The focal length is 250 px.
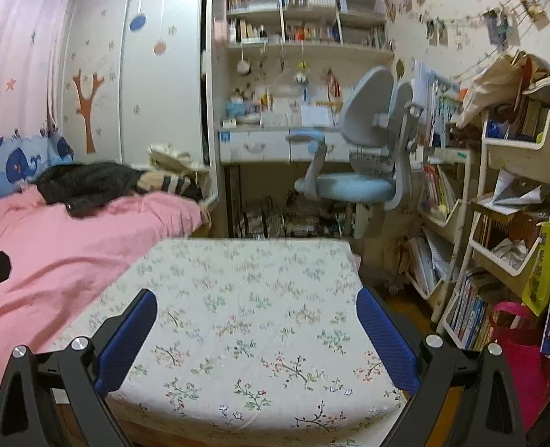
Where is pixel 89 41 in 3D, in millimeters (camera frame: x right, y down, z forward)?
(-1347, -1374, 1061)

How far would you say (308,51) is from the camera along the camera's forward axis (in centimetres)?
147.7

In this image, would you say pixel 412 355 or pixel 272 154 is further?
pixel 272 154

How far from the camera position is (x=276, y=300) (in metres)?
0.423

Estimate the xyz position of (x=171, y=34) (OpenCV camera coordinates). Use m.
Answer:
(-0.631, -1.207, 1.127)

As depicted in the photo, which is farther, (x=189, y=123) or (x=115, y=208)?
(x=189, y=123)

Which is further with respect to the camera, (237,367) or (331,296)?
(331,296)

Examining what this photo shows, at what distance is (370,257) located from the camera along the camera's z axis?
1.167m

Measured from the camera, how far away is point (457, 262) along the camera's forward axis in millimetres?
736

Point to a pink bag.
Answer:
[518,339]

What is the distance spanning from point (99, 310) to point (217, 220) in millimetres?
1193

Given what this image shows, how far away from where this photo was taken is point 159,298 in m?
0.411

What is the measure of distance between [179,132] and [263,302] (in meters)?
1.259

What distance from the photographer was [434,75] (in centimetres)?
75.5

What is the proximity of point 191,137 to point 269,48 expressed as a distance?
85.1cm

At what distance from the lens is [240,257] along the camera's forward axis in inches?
23.26

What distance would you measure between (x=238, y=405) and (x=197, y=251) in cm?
44.8

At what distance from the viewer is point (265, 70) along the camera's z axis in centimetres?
165.3
